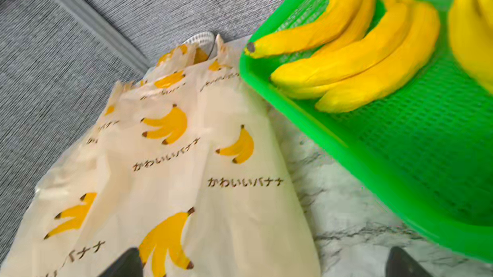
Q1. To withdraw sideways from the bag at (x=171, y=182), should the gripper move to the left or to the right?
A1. Right.

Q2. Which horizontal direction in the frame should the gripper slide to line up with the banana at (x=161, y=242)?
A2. Left.

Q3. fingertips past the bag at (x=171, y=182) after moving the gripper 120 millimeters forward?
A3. No.

